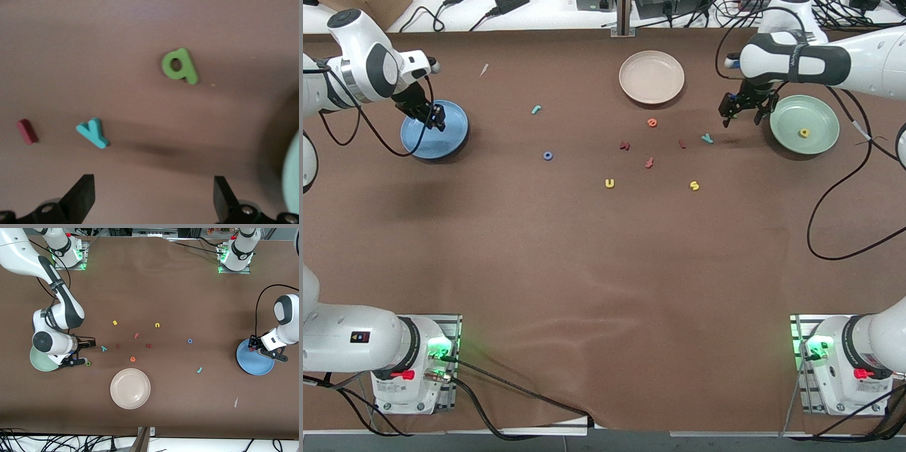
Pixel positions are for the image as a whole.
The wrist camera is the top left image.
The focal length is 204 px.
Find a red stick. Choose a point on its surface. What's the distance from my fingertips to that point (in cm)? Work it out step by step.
Where the fingertips would meet: pixel (155, 180), depth: about 16.4 cm
Red stick: pixel (26, 131), depth: about 21.5 cm
Forward = object depth - fingertip depth = 21.5 - 16.4 = 5.1 cm
Right of the fingertips: about -14.1 cm
Down from the fingertips: about -3.3 cm
Straight-line distance = sqrt(forward^2 + right^2 + down^2) = sqrt(5.1^2 + (-14.1)^2 + (-3.3)^2) = 15.4 cm
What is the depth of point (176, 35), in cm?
17.1
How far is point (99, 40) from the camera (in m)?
0.179
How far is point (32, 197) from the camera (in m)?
0.257
